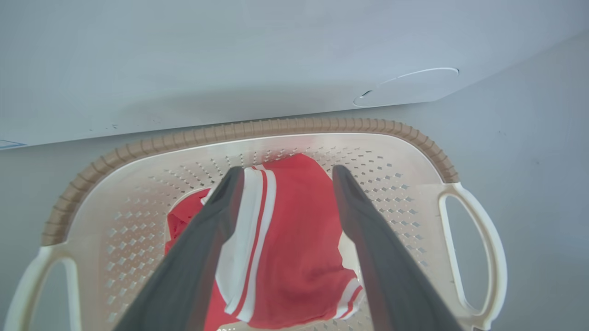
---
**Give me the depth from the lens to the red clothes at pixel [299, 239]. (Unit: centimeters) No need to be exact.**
19 cm

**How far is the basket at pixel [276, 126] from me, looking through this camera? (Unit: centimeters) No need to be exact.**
19 cm

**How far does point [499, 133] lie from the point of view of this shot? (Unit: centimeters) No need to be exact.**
40 cm

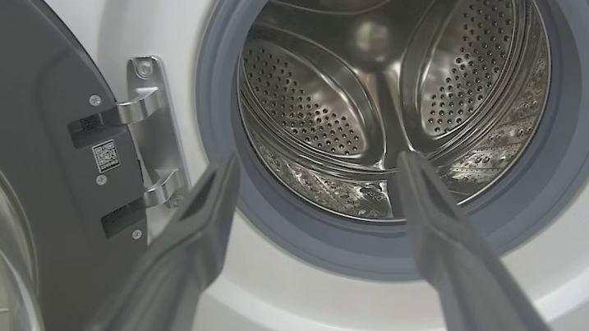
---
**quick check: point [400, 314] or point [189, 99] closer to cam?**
Point [189, 99]

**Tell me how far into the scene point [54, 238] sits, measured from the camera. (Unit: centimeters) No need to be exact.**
28 cm

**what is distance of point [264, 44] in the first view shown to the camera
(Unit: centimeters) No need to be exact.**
14 cm

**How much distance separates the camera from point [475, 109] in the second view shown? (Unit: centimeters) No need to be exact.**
72 cm

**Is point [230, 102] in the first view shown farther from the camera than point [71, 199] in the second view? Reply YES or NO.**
NO

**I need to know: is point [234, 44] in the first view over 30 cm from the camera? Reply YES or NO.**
NO

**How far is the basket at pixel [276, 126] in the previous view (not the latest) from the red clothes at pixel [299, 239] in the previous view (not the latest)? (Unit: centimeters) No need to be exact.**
10 cm

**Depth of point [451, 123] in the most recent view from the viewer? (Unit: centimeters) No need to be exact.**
73 cm

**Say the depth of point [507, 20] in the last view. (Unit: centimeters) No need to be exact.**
64 cm

